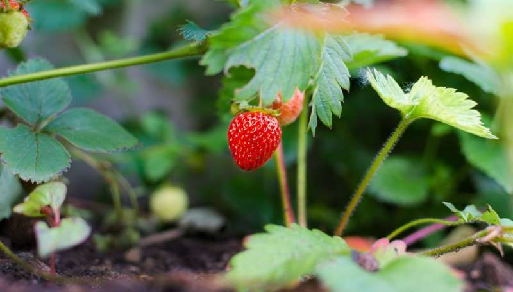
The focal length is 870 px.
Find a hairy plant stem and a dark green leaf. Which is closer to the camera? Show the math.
Hairy plant stem: at (301, 165), depth ≈ 46.8 cm
Dark green leaf: at (92, 131), depth ≈ 41.7 cm
Depths: 41.7 < 46.8
Closer to the camera: dark green leaf
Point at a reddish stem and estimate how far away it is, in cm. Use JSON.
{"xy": [284, 187], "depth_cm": 45.7}
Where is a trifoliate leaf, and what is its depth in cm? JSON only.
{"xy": [431, 103], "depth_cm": 37.1}
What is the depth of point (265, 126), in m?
0.386
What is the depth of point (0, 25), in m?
0.372
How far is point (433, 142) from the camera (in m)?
0.574
